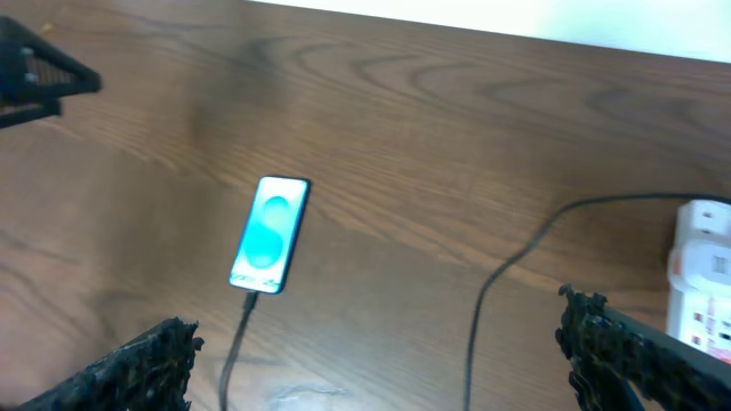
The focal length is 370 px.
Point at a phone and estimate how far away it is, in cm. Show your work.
Pixel: (259, 267)
Opposite edges: (254, 289), (286, 177)
Span in pixels = sqrt((286 - 254)^2 + (289 - 177)^2) = 116 px
True span ≈ 15.5 cm
Distance = focal length * true span / span in pixels = 370 * 15.5 / 116 = 49.4 cm
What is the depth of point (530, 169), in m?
0.462
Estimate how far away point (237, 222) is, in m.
0.519
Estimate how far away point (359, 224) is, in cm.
48.1
